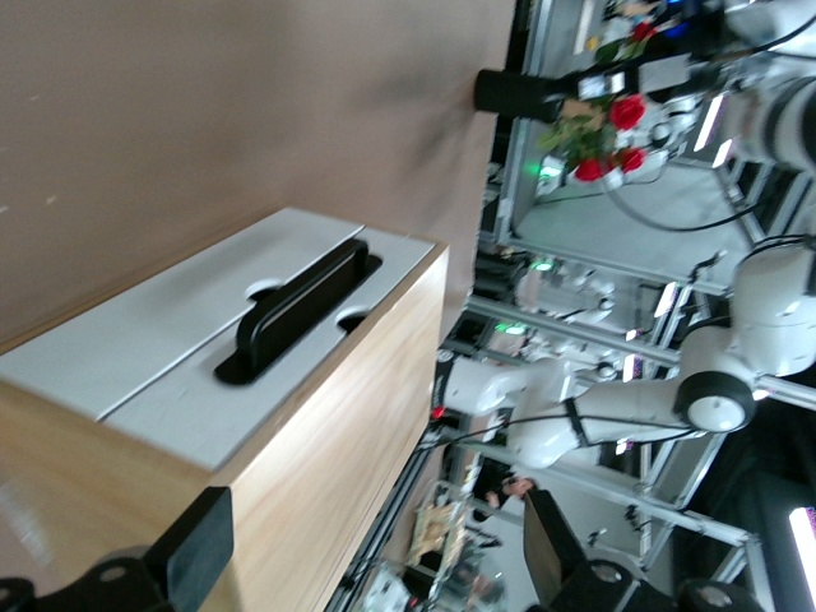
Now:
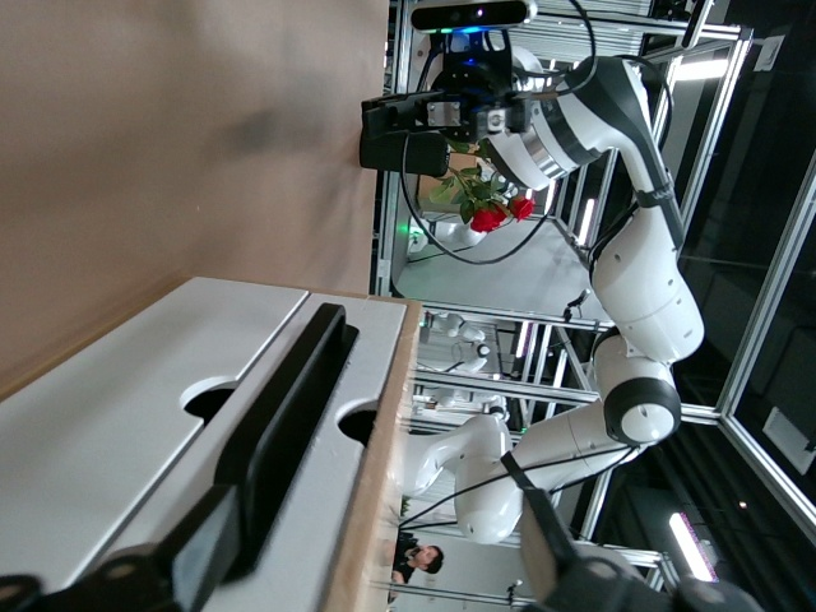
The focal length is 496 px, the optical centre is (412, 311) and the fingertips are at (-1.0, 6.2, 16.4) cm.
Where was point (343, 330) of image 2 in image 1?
[366, 259]
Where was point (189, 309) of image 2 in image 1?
[273, 231]
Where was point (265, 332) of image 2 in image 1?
[317, 253]
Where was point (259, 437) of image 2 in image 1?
[264, 315]
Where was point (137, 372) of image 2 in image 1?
[225, 270]
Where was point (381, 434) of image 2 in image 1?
[360, 330]
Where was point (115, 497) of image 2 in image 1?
[192, 337]
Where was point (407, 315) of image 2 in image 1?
[430, 253]
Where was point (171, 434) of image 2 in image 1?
[233, 309]
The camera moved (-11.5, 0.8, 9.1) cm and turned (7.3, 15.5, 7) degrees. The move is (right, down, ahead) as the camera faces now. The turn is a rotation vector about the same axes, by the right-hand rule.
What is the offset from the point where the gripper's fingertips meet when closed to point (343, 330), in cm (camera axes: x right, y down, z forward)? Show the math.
Match in image 1: (366, 259)
Lens distortion: small
Without the rotation = (366, 259) rotated by (-7.3, -15.5, -7) degrees = (222, 336)
Parallax in x = 222 − 343 = -121 px
Pixels from centre = 222 − 412 = -190 px
Depth = (focal length × move right − pixels from centre × move ahead) ÷ parallax = (496 × (-11.5) − (-190) × 9.1) ÷ (-121) = (-5704 − (-1729)) ÷ (-121) = -3975 ÷ (-121) = 32.9 cm
Right of the camera = (x − centre x) × depth ÷ focal length = (343 − 412) × 32.9 ÷ 496 = -4.6 cm
Down from the camera = (y − centre y) × depth ÷ focal length = (330 − 311) × 32.9 ÷ 496 = 1.3 cm
Offset = (right, down, depth) − fingertips = (-4.6, 1.3, 32.9) − (-1.0, 6.2, 16.4) = (-3.6, -4.9, 16.5) cm
Between the fingers? no
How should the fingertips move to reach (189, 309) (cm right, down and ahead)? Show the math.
Match in image 1: (273, 231)
Lens distortion: small
Without the rotation = (273, 231) rotated by (-7.3, -15.5, -7) degrees = (109, 317)
Parallax in x = 109 − 189 = -80 px
Pixels from centre = 109 − 412 = -303 px
Depth = (focal length × move right − pixels from centre × move ahead) ÷ parallax = (496 × (-11.5) − (-303) × 9.1) ÷ (-80) = (-5704 − (-2757.3)) ÷ (-80) = -2946.7 ÷ (-80) = 36.8 cm
Right of the camera = (x − centre x) × depth ÷ focal length = (189 − 412) × 36.8 ÷ 496 = -16.5 cm
Down from the camera = (y − centre y) × depth ÷ focal length = (309 − 311) × 36.8 ÷ 496 = -0.1 cm
Offset = (right, down, depth) − fingertips = (-16.5, -0.1, 36.8) − (-1.0, 6.2, 16.4) = (-15.5, -6.3, 20.4) cm
Between the fingers? no
